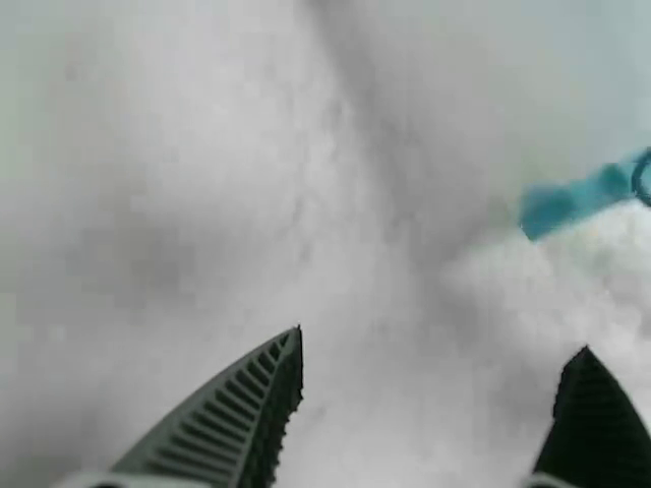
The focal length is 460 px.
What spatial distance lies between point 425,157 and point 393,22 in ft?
0.212

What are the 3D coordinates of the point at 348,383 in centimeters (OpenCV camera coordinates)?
(1.0, 5.7, 19.2)

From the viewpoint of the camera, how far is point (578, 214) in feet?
0.653

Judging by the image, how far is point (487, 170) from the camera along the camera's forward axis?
0.666ft

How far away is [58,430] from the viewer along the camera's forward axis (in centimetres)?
19.0

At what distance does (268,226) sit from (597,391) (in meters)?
0.139

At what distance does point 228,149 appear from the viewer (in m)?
0.204

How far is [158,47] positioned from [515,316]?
198mm

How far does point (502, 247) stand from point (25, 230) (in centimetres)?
20.7

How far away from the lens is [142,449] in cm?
8.2

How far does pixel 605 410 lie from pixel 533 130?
5.84 inches

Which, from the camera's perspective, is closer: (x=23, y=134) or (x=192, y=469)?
(x=192, y=469)

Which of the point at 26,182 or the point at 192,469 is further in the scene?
the point at 26,182

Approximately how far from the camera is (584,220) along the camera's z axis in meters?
0.199

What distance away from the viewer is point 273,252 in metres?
0.199

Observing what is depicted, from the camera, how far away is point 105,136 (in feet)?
0.673

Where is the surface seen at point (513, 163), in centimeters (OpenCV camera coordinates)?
(8.3, -3.7, 20.3)

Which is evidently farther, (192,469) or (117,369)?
(117,369)

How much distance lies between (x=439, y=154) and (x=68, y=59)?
0.173 meters

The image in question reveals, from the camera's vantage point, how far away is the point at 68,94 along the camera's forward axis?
0.207 meters

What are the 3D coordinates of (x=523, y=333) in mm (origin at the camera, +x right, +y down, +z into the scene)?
(83, 37, 194)
